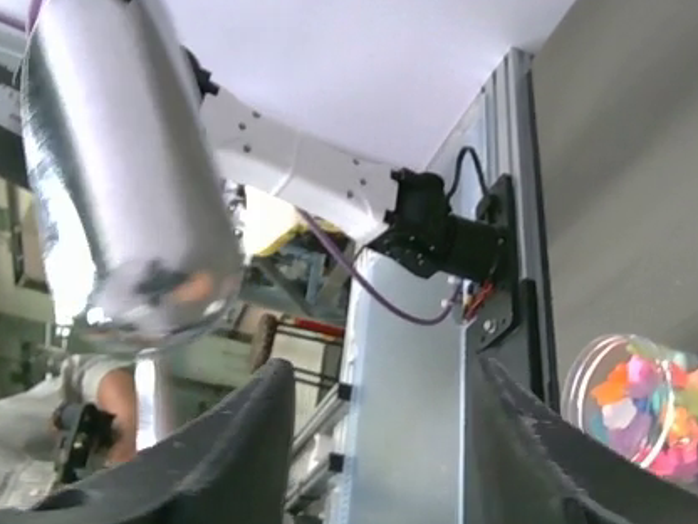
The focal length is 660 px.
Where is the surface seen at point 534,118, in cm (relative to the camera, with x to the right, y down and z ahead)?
(21.7, -16.7, 75.7)

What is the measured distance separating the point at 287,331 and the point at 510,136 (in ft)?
12.38

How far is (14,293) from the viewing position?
15.702ft

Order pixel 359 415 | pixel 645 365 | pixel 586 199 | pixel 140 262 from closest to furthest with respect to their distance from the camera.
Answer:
pixel 140 262
pixel 645 365
pixel 586 199
pixel 359 415

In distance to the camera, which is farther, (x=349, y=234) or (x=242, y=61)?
(x=242, y=61)

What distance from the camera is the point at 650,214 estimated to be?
18.79 inches

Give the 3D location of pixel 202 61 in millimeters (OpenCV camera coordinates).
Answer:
(-201, -277, 933)

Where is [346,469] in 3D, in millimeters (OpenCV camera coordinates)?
(-3, 325, 1025)

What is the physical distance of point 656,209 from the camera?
470 mm

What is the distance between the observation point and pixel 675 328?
41.6 cm

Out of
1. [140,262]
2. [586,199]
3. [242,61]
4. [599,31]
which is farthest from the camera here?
[242,61]

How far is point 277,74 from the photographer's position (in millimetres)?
937

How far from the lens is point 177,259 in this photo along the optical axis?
0.17m

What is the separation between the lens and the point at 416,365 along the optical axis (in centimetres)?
85.1

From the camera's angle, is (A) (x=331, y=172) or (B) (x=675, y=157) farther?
(A) (x=331, y=172)

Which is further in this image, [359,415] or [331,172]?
[359,415]

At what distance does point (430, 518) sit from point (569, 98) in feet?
1.50

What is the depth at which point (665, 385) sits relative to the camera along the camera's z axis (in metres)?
0.35

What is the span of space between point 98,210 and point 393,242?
470 millimetres

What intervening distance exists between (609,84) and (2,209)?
485.7 cm

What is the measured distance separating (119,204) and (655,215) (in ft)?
1.34

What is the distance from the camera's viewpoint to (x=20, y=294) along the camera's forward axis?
15.738ft

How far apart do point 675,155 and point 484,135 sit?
40.1 centimetres
